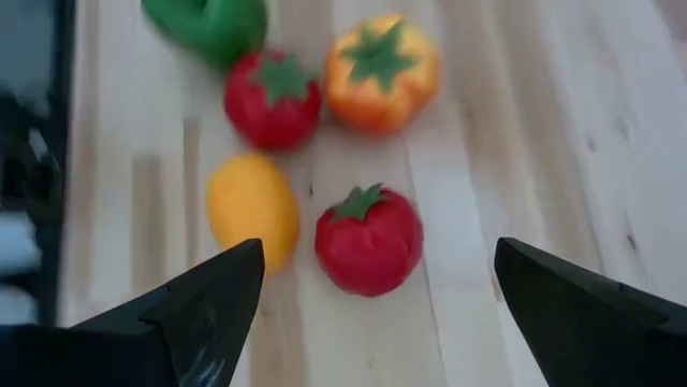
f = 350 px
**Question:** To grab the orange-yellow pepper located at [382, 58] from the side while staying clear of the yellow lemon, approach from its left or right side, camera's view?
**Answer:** right

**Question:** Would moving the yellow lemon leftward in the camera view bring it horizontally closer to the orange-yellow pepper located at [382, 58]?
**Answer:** no

